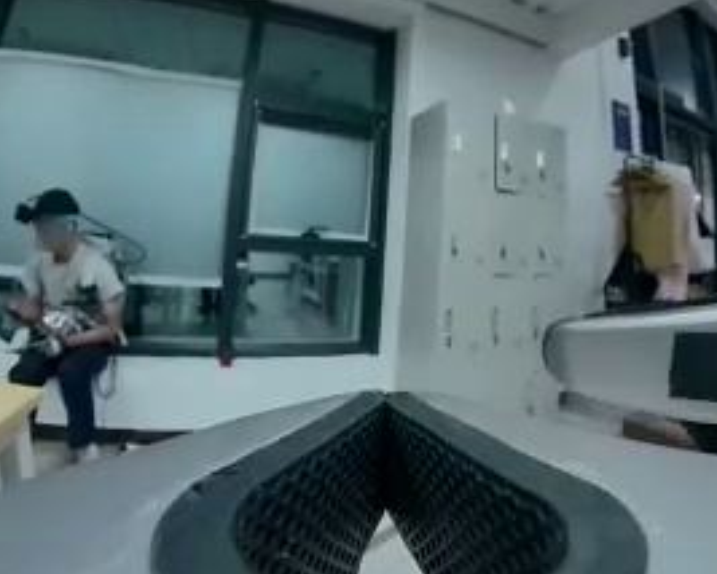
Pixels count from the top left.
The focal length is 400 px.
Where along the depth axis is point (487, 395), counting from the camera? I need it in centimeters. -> 208.8
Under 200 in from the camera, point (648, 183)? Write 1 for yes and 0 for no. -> 1
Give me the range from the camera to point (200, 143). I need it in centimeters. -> 212.6
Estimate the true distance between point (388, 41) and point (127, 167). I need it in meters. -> 1.852
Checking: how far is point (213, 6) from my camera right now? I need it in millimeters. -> 2008
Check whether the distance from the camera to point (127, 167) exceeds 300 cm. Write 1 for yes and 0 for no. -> 0
